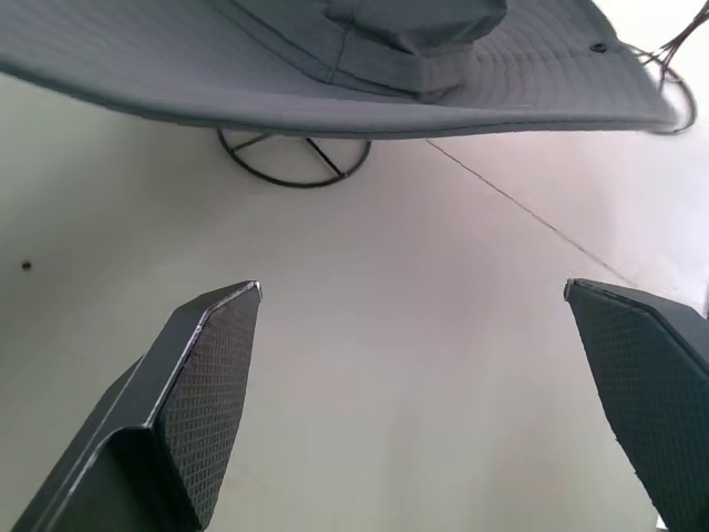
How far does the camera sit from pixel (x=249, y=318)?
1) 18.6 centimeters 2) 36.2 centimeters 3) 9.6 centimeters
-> 3) 9.6 centimeters
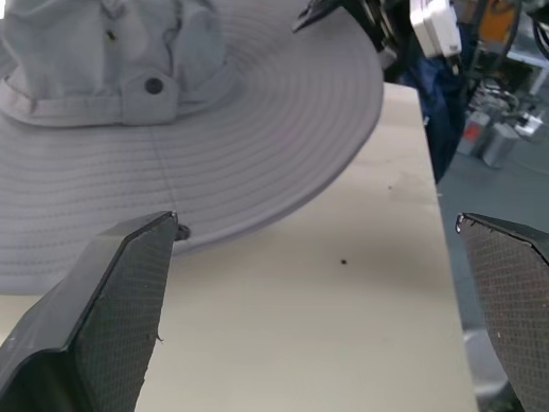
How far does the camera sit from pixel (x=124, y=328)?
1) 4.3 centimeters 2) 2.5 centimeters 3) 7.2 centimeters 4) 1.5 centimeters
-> 3) 7.2 centimeters
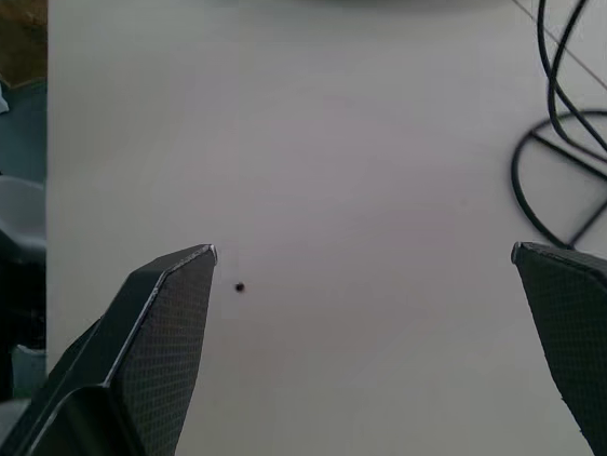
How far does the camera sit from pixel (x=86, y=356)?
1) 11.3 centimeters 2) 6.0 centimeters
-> 2) 6.0 centimeters
